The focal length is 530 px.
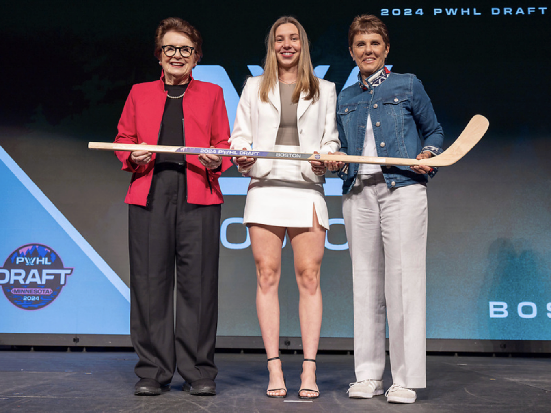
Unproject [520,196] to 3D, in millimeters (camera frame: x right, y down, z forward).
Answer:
(1918, -81, 4117)

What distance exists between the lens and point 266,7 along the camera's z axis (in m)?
4.35

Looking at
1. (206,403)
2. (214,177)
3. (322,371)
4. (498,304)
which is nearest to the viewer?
(206,403)

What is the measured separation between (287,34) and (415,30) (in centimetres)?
220

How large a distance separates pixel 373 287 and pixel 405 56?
2520mm

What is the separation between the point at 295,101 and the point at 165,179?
2.31ft

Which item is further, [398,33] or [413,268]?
[398,33]

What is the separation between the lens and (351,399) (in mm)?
2221

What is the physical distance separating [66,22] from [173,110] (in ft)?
8.32

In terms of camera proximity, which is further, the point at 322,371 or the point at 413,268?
the point at 322,371

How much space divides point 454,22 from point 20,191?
379cm

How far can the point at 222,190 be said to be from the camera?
4206 millimetres

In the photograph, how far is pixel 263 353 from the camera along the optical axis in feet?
13.5

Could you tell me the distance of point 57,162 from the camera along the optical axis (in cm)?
433

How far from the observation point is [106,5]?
442 centimetres

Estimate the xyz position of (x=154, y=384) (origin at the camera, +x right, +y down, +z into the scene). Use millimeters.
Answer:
(-523, 772, 2276)

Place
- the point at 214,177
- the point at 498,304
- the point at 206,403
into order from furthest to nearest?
the point at 498,304 > the point at 214,177 > the point at 206,403

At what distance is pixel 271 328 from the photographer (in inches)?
93.7

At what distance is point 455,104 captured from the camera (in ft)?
13.8

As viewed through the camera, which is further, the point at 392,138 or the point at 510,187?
the point at 510,187

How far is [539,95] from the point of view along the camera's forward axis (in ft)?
13.7

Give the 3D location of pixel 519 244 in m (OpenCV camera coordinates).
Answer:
(1.89, 0.29, 4.07)

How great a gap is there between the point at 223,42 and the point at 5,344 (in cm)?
299
